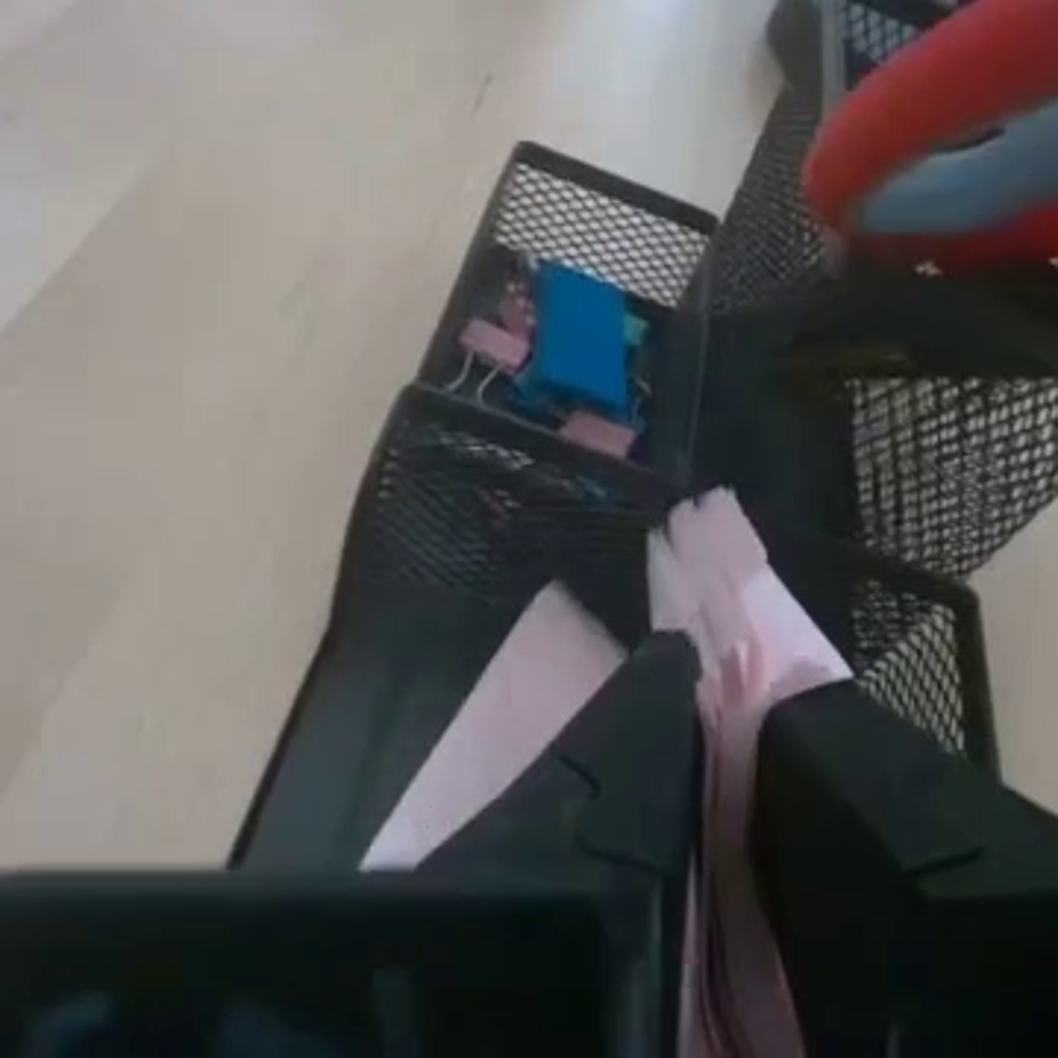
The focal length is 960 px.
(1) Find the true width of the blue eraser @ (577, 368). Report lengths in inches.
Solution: 0.8 inches
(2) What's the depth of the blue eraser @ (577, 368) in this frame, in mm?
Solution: 214 millimetres
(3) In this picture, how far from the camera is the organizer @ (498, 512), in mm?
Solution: 166 millimetres
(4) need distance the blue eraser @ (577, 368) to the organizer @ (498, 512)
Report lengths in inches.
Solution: 2.3 inches
